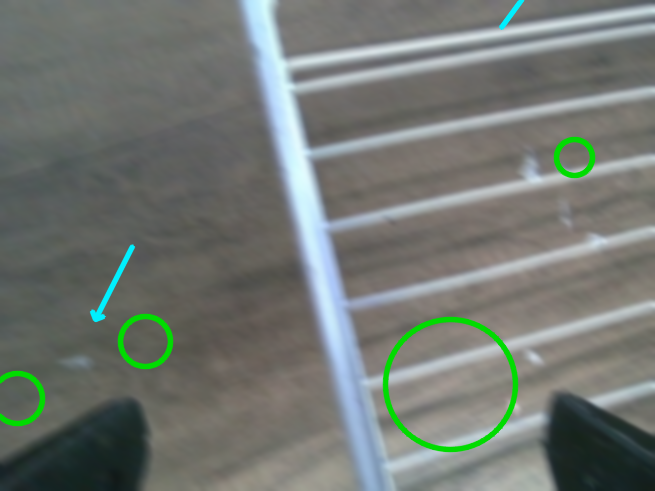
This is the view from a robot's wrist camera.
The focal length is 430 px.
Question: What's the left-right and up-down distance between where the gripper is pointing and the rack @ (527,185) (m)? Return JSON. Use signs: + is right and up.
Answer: {"right_m": 0.085, "up_m": 0.023}

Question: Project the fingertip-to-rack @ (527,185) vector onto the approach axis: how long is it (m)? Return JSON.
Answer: {"value_m": 0.125}

